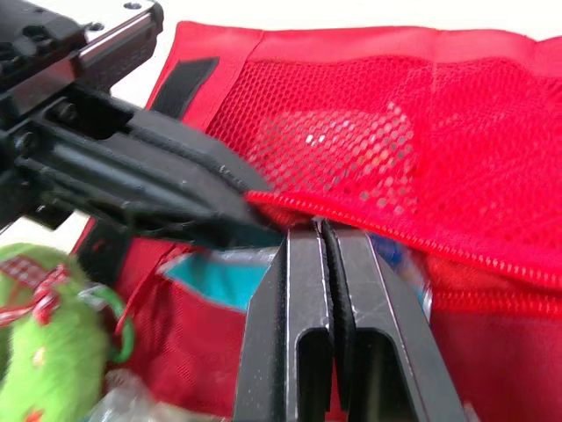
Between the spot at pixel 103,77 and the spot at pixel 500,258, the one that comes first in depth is the spot at pixel 500,258.
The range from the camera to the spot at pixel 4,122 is 86 mm.
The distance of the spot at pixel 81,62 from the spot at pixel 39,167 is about 34 mm.
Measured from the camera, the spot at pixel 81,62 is 98 mm away.
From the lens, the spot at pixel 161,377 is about 112 mm away.
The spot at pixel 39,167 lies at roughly 87 mm from the camera.
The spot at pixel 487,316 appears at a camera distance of 91 mm.
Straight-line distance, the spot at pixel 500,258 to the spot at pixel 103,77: 124 mm.
